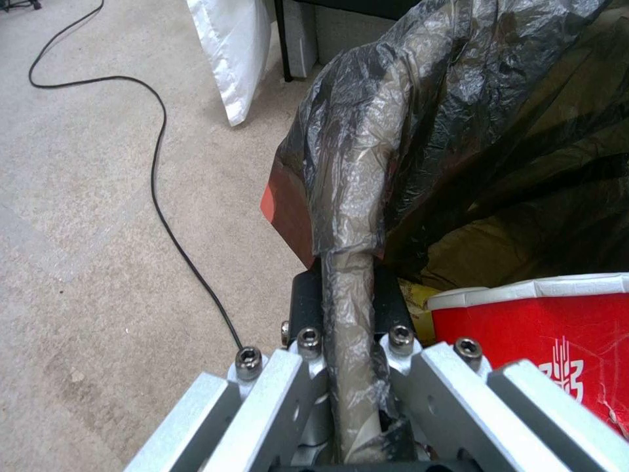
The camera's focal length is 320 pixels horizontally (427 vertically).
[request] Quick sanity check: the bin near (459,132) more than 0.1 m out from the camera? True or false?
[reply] true
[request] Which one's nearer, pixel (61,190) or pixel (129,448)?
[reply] pixel (129,448)
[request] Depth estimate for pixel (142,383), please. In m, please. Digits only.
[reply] 0.519
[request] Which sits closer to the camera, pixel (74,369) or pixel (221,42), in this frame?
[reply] pixel (74,369)
